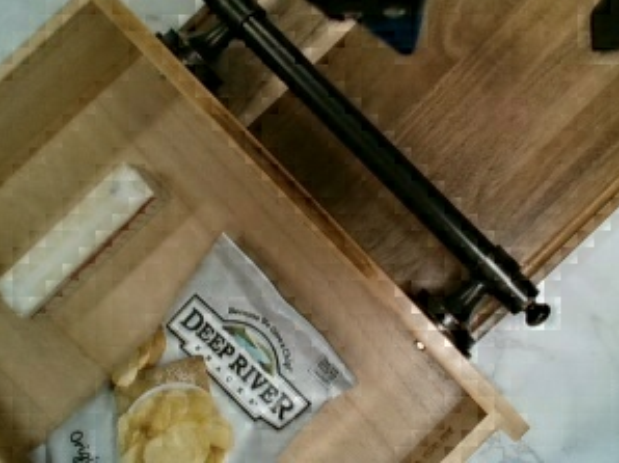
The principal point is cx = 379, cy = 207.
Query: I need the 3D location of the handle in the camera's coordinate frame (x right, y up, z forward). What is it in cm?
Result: (-0.8, 3.7, 38.5)
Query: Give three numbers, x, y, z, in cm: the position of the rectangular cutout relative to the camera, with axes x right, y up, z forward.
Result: (-19.2, -2.1, 40.7)
